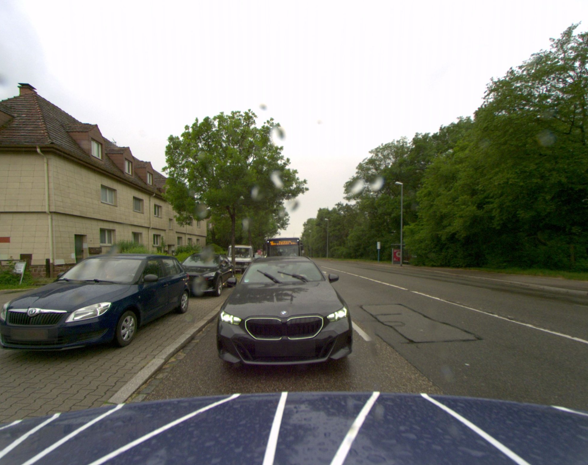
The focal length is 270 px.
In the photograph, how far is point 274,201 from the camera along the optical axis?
1567 centimetres

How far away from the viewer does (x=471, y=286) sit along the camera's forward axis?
43.1ft

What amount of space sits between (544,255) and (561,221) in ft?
15.5

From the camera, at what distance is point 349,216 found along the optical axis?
227 ft

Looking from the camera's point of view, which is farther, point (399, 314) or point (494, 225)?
point (494, 225)

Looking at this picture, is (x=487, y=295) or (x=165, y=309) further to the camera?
(x=487, y=295)

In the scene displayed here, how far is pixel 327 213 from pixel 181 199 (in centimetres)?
6204

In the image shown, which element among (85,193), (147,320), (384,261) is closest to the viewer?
(147,320)

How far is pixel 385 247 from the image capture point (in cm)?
5397

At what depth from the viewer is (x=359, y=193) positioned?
5079 cm

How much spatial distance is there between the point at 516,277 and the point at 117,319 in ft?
70.8

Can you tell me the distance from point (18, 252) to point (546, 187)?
85.6ft

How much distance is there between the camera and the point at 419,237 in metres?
32.4

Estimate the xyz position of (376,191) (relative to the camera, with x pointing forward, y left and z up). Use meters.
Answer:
(56.17, -16.49, 8.05)

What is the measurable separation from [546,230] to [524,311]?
14291 mm

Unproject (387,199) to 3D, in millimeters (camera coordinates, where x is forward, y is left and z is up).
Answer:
(43013, -14382, 4917)

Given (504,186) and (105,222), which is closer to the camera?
(504,186)

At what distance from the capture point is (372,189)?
52.4 metres

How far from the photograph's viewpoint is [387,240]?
47341mm

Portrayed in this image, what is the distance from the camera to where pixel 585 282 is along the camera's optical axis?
13774 millimetres

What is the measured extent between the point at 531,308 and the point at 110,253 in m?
19.6

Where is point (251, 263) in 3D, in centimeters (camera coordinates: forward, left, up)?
(1910, 310, -222)

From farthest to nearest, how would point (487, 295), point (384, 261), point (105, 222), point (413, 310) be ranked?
point (384, 261), point (105, 222), point (487, 295), point (413, 310)
